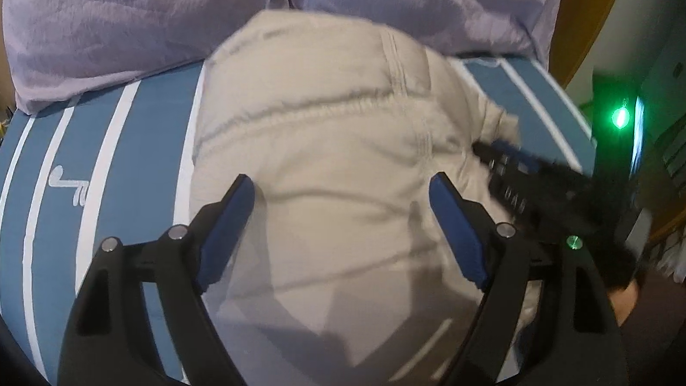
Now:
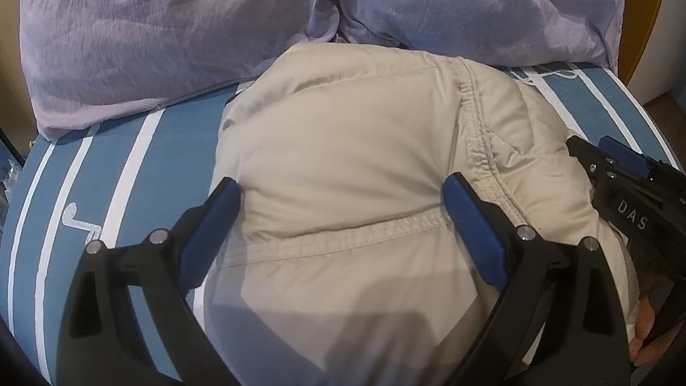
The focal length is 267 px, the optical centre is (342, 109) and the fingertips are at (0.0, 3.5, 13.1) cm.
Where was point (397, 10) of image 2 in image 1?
[335, 4]
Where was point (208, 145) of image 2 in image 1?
[180, 108]
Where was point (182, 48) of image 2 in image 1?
[162, 28]
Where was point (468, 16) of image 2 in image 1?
[394, 11]
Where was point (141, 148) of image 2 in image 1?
[122, 113]
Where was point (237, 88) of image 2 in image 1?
[204, 61]
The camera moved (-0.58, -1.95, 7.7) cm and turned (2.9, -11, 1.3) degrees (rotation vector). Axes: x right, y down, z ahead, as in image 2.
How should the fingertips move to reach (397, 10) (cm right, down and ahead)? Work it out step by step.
In image 1: (335, 4)
Lens distortion: too large to triangulate
Estimated depth ≈ 28.1 cm
Right of the camera ≈ 6.1 cm
Down from the camera ≈ -11.1 cm
Offset = (right, down, depth) − fingertips = (6.1, -11.1, 28.1) − (0.0, 3.5, 13.1) = (6.1, -14.6, 15.0) cm
Would the fingertips close on that exact spot? no
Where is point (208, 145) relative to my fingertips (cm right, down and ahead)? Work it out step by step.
In image 1: (180, 108)
Lens distortion: too large to triangulate
Estimated depth ≈ 25.1 cm
Right of the camera ≈ -14.0 cm
Down from the camera ≈ 3.7 cm
Offset = (right, down, depth) − fingertips = (-14.0, 3.7, 25.1) − (0.0, 3.5, 13.1) = (-14.0, 0.2, 12.0) cm
Would the fingertips close on that exact spot? no
